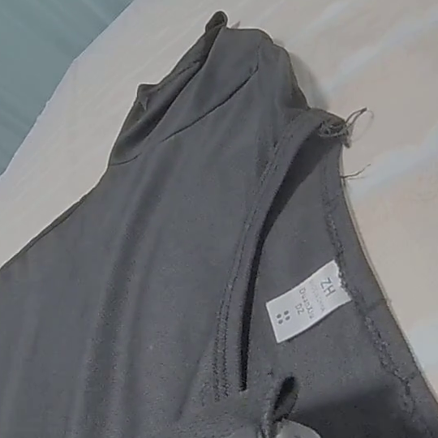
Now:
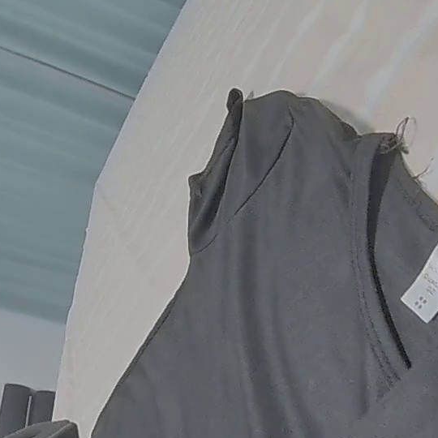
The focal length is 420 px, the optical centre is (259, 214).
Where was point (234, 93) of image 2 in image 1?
[219, 16]
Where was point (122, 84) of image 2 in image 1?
out of view
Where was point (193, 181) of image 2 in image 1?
[143, 90]
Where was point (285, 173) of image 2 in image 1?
[224, 117]
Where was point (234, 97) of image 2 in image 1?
[217, 21]
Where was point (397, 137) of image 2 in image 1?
[344, 126]
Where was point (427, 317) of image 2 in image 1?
[281, 336]
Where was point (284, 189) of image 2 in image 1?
[215, 133]
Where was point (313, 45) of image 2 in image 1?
out of view
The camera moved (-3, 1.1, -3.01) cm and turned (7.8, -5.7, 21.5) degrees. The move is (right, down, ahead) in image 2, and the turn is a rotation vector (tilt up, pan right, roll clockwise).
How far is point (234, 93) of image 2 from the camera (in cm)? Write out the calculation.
In image 1: (219, 16)
Lens distortion: too large to triangulate
Estimated depth ~ 42.4 cm
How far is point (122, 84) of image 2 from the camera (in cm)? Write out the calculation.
In image 1: out of view, so can't triangulate
Estimated depth ~ 166.6 cm
